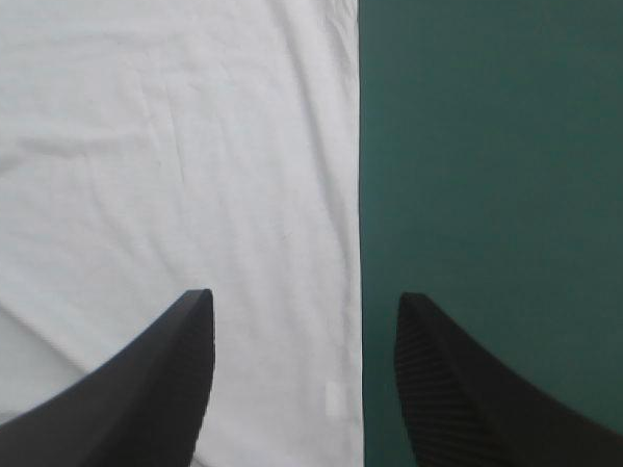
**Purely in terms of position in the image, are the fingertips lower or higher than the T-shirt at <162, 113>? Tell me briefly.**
In the image, the fingertips appear lower than the T-shirt at <162, 113>.

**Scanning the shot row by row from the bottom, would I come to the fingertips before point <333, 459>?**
No.

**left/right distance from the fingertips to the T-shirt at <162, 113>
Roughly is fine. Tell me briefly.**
It's 0.11 m to the left.

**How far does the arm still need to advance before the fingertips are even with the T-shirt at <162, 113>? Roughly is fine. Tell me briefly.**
0.28 m or so.

